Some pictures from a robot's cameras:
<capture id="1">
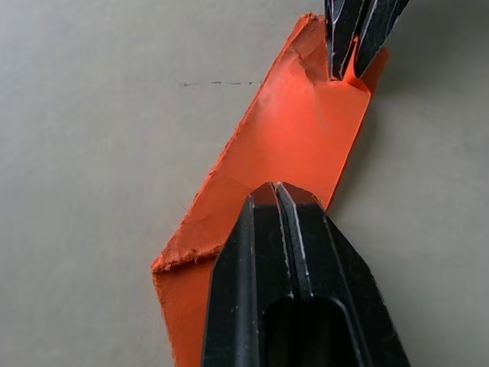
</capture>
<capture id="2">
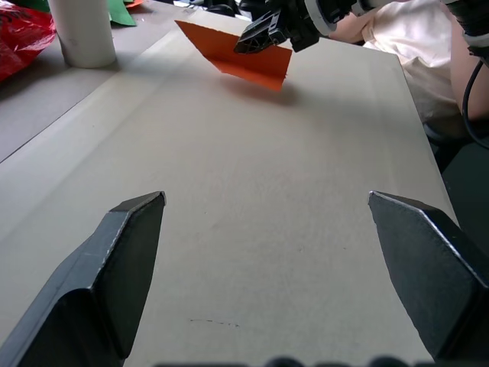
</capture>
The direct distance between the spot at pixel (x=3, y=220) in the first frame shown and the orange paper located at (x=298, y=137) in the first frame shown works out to 0.092 m.
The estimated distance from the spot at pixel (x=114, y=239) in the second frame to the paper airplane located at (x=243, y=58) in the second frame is 0.353 m.
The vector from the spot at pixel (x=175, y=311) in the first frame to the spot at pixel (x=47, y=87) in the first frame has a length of 0.088 m.
